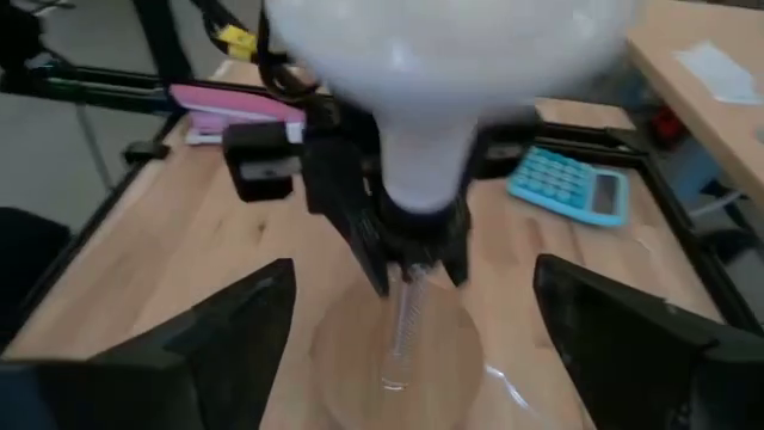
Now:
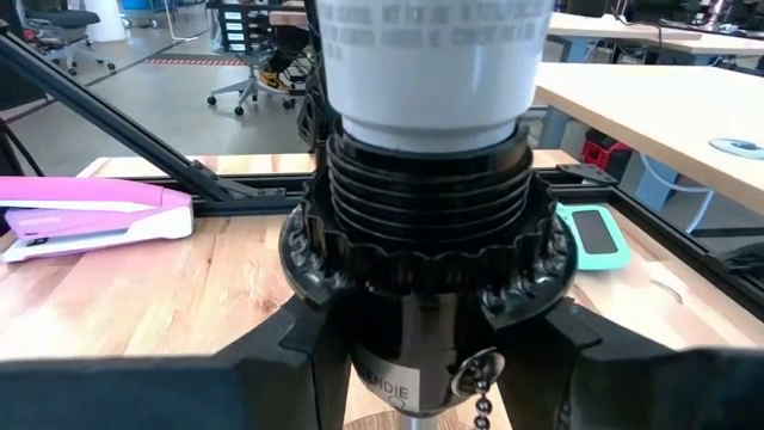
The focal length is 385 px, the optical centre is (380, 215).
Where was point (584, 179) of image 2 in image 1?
[622, 145]
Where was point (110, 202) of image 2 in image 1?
[254, 113]
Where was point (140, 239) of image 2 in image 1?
hidden
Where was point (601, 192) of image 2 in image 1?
[630, 160]
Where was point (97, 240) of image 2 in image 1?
hidden
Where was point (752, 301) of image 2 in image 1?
[704, 270]
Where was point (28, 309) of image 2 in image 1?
[209, 180]
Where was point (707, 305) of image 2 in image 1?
[668, 265]
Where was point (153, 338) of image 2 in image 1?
[285, 213]
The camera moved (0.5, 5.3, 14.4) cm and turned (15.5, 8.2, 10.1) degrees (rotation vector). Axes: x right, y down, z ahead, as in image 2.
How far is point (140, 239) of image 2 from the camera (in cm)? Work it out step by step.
In image 1: hidden, so can't triangulate
Depth ≈ 40.2 cm
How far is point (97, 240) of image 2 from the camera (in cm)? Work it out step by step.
In image 1: hidden, so can't triangulate
Depth ≈ 38.9 cm
